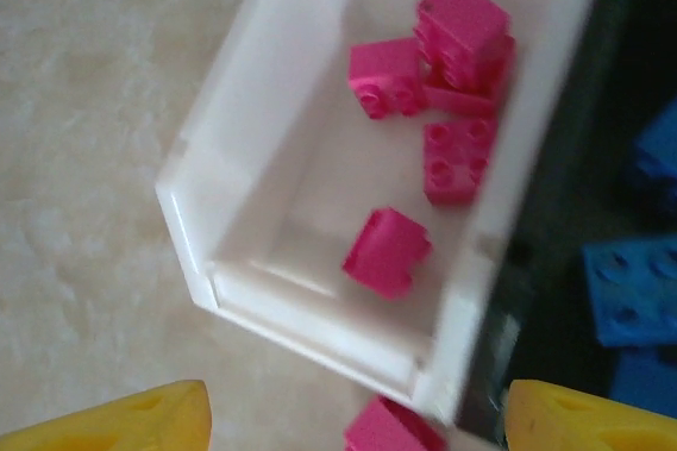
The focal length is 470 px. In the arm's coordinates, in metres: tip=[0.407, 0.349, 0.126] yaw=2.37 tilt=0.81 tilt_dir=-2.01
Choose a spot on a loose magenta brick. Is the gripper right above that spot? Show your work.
Loose magenta brick: at (392, 443)
Spot straight below the gripper: (425, 392)
Offset right in the image ≈ -0.014 m
Offset up in the image ≈ -0.018 m
Image right, in the arm's axes = (cos(yaw), sin(yaw)) = (cos(2.37), sin(2.37)) = (-0.717, 0.697)
Image up, in the arm's axes = (-sin(yaw), cos(yaw)) = (-0.697, -0.717)
Move = offset right · image right + offset up · image up = -0.014 · (-0.717, 0.697) + (-0.018) · (-0.697, -0.717) = (0.023, 0.003) m
New position = tip + move = (0.407, 0.349) + (0.023, 0.003) = (0.430, 0.352) m
Length of the move = √(0.023² + 0.003²) = 0.023 m
Lined up (within 0.02 m)? 0.023 ≥ 0.02, so no
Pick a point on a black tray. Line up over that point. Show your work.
Black tray: at (671, 8)
Spot straight below the gripper: (425, 392)
Offset right in the image ≈ 0.097 m
Offset up in the image ≈ 0.130 m
Image right, in the arm's axes = (cos(yaw), sin(yaw)) = (cos(2.37), sin(2.37)) = (-0.717, 0.697)
Image up, in the arm's axes = (-sin(yaw), cos(yaw)) = (-0.697, -0.717)
Move = offset right · image right + offset up · image up = 0.097 · (-0.717, 0.697) + 0.130 · (-0.697, -0.717) = (-0.160, -0.026) m
New position = tip + move = (0.407, 0.349) + (-0.160, -0.026) = (0.247, 0.323) m
Length of the move = √((-0.160)² + (-0.026)²) = 0.162 m
Already lined up (within 0.02 m)? 0.162 ≥ 0.02, so no
